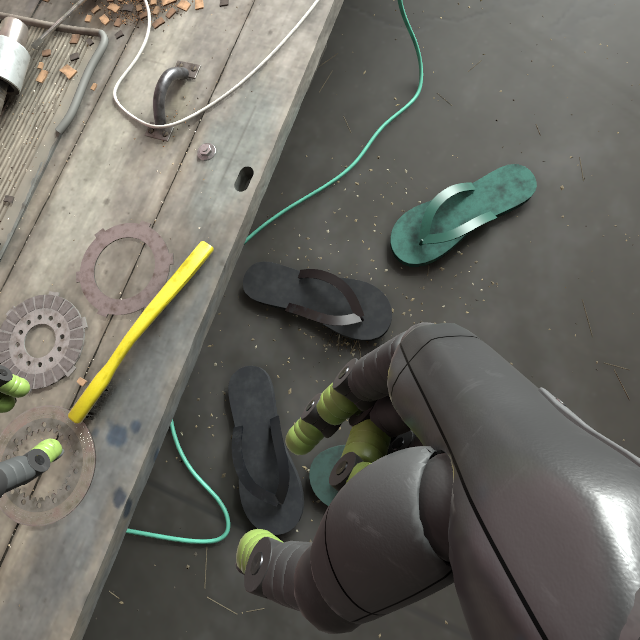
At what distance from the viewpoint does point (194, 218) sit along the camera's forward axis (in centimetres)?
46.5

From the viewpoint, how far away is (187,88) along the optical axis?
19.73 inches

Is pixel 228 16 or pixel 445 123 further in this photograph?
pixel 445 123

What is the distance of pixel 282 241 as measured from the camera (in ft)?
2.320

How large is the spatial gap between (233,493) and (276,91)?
1.724 feet

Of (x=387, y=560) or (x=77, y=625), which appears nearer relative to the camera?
(x=387, y=560)

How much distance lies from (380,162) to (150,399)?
0.506 meters

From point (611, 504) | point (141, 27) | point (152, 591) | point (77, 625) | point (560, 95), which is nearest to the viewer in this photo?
point (611, 504)

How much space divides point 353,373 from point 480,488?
92mm

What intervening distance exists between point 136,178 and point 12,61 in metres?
0.199

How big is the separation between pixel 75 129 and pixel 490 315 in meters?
0.581

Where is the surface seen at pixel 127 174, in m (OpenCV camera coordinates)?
(-0.211, -0.160, 0.488)

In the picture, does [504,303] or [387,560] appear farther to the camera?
[504,303]

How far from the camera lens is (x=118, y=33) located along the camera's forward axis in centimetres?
52.9

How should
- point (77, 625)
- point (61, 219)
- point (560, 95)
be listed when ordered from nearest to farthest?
point (77, 625) < point (61, 219) < point (560, 95)

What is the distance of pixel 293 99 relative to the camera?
48.0 centimetres

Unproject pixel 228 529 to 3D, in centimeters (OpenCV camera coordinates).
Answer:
(-12.8, 29.3, 62.2)

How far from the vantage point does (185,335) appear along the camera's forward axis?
1.442ft

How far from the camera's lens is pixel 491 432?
8.8 centimetres

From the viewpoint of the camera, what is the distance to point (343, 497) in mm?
105

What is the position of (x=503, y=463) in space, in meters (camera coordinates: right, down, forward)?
(0.033, 0.026, 0.080)

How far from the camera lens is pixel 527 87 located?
705 mm

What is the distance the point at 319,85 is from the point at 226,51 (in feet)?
0.953
